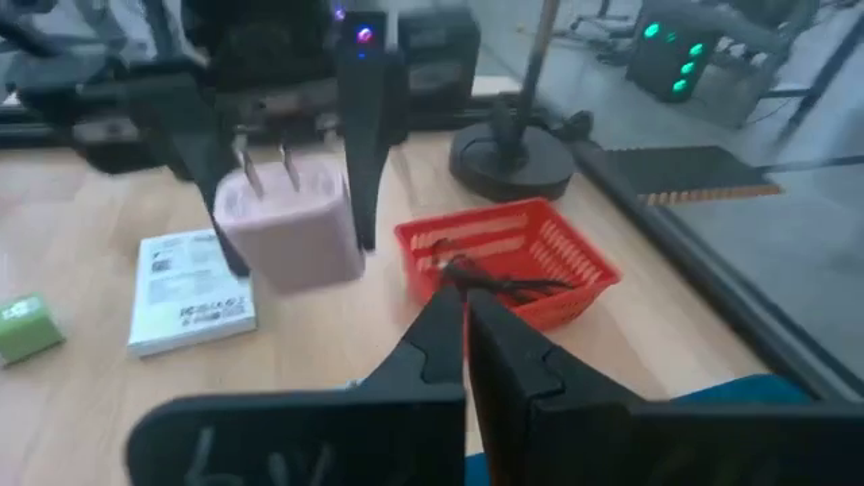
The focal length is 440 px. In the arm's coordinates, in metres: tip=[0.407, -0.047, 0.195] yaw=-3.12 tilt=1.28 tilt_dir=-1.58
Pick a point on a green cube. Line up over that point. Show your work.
Green cube: pixel (31, 335)
Going straight down, the gripper lands: below the picture
Error right in the picture ≈ -0.266 m
Error up in the picture ≈ 0.119 m
Picture right, in the arm's axes = (cos(yaw), sin(yaw)) = (cos(-3.12), sin(-3.12)) = (-1.000, -0.022)
Picture up, in the arm's axes = (-sin(yaw), cos(yaw)) = (0.022, -1.000)
Move = error right · picture right + error up · picture up = -0.266 · (-1.000, -0.022) + 0.119 · (0.022, -1.000) = (0.269, -0.113) m
New position = tip + move = (0.407, -0.047) + (0.269, -0.113) = (0.676, -0.160) m
Length of the move = √(0.269² + (-0.113)²) = 0.292 m
Lined up before moving (within 0.02 m)? 0.292 ≥ 0.02, so no
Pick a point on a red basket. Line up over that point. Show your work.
Red basket: pixel (517, 236)
Going straight down, the gripper lands: below the picture
Error right in the picture ≈ 0.087 m
Error up in the picture ≈ 0.263 m
Picture right, in the arm's axes = (cos(yaw), sin(yaw)) = (cos(-3.12), sin(-3.12)) = (-1.000, -0.022)
Picture up, in the arm's axes = (-sin(yaw), cos(yaw)) = (0.022, -1.000)
Move = error right · picture right + error up · picture up = 0.087 · (-1.000, -0.022) + 0.263 · (0.022, -1.000) = (-0.081, -0.265) m
New position = tip + move = (0.407, -0.047) + (-0.081, -0.265) = (0.326, -0.312) m
Length of the move = √((-0.081)² + (-0.265)²) = 0.277 m
Lined up before moving (within 0.02 m)? 0.277 ≥ 0.02, so no
